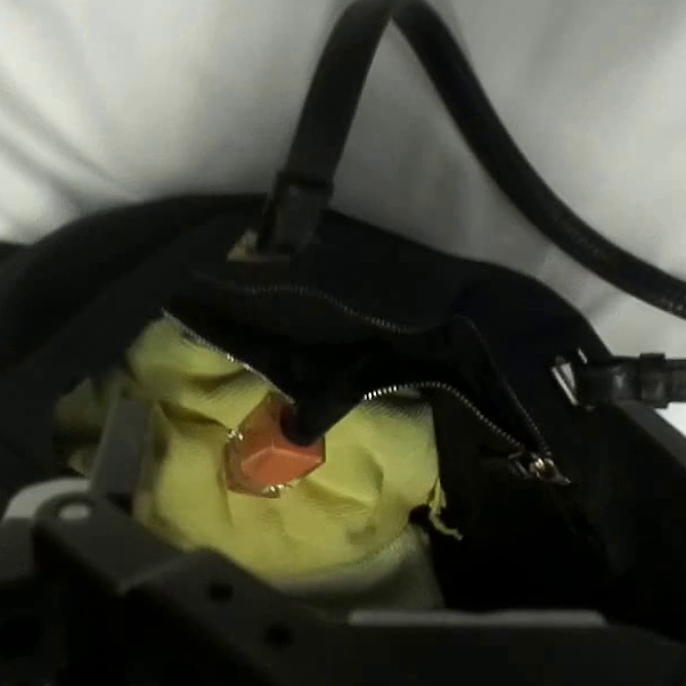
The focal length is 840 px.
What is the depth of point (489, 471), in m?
0.364
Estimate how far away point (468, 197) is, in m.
0.357
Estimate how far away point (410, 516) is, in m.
0.417
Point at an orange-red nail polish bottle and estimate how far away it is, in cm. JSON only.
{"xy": [274, 449], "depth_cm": 34.5}
